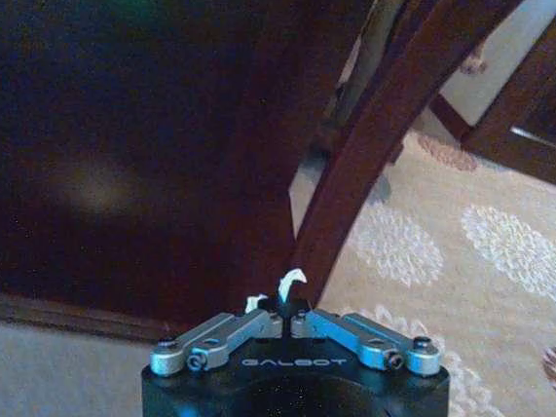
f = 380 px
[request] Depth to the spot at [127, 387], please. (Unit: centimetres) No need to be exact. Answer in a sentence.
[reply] The spot at [127, 387] sits 58 cm from the camera.
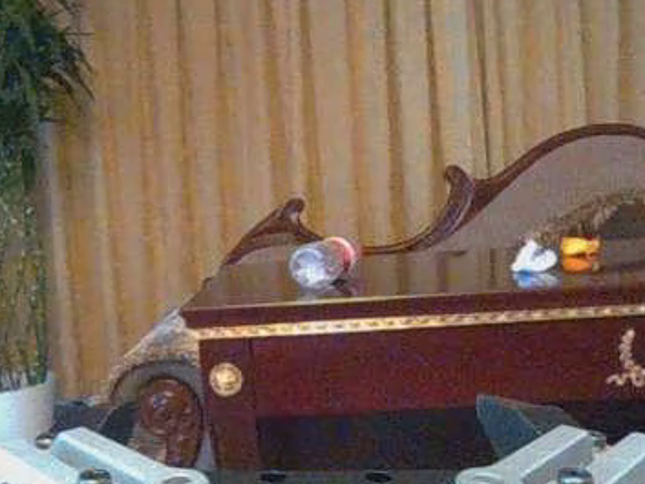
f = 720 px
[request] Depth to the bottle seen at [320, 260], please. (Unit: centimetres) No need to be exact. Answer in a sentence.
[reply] The bottle seen at [320, 260] sits 103 cm from the camera.
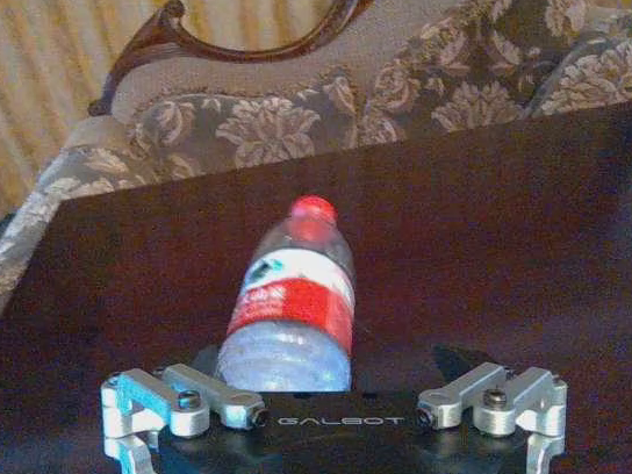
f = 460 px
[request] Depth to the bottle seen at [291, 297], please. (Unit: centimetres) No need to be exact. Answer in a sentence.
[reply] The bottle seen at [291, 297] sits 22 cm from the camera.
